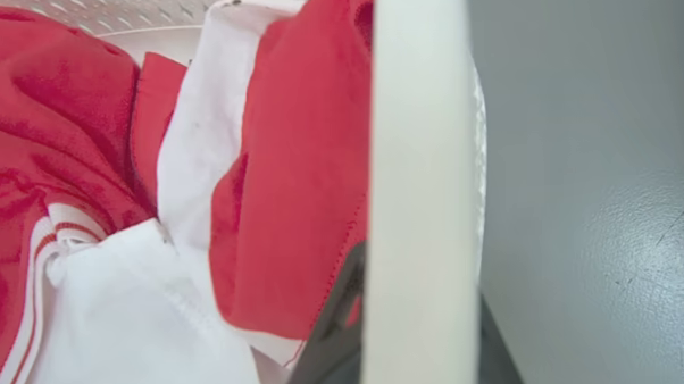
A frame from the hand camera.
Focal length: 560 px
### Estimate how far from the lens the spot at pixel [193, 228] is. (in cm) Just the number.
16.4

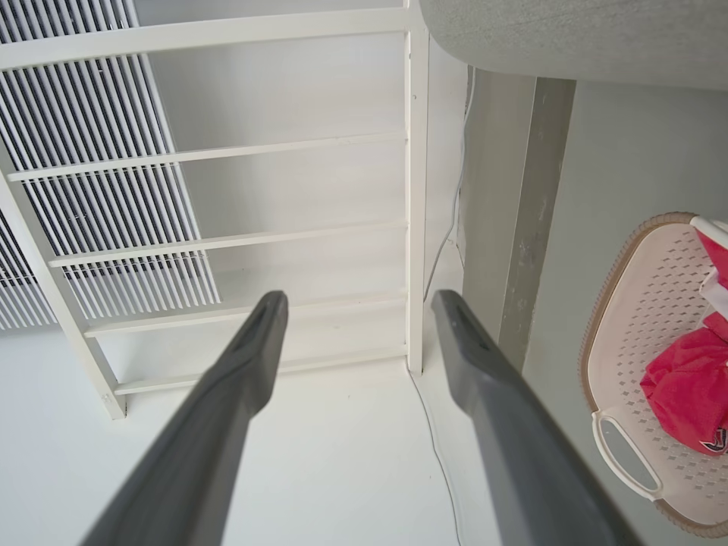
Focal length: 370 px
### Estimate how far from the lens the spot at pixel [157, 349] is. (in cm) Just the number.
104.3

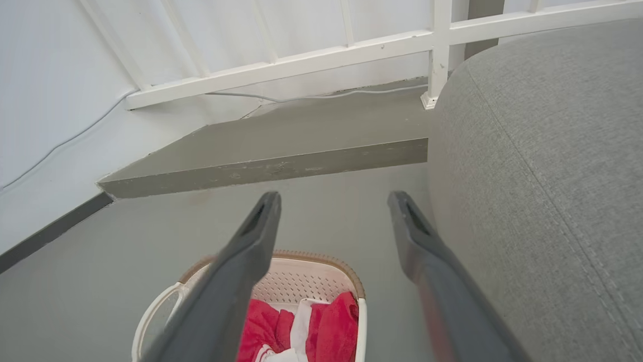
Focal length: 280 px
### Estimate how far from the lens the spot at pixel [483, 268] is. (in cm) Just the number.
22.6

